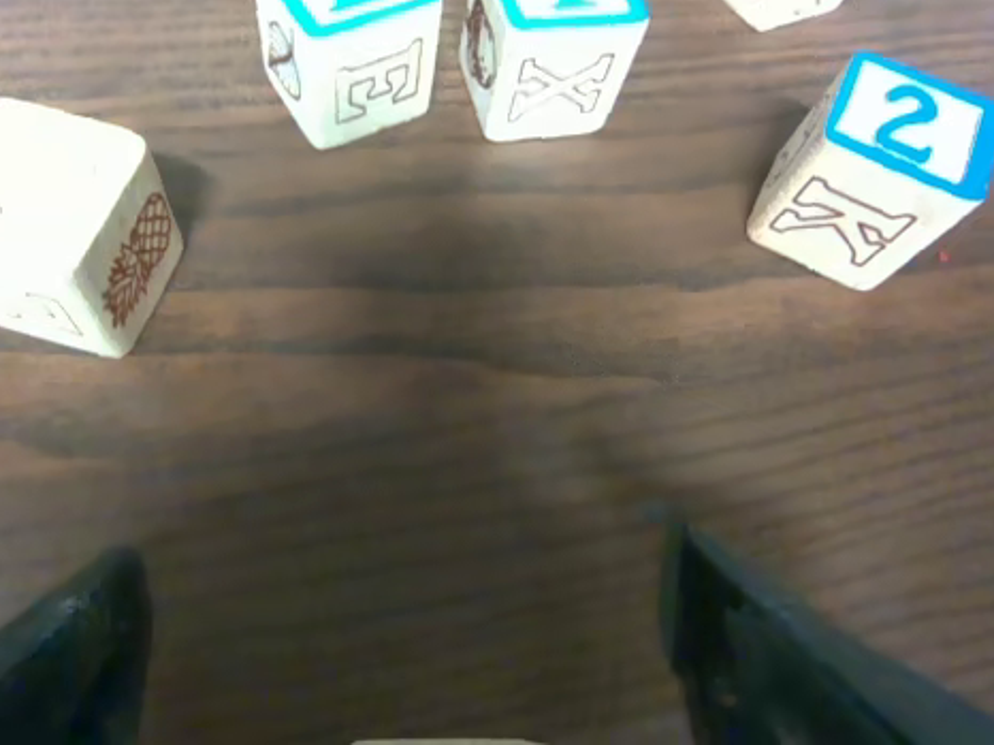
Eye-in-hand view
Should the arm shift up or down, in the image from its camera, to be aimed at the pale wooden cube seen at 37,212? -> Up
Relative to the gripper, is the pale wooden cube seen at 37,212 on the left? True or false? -> True
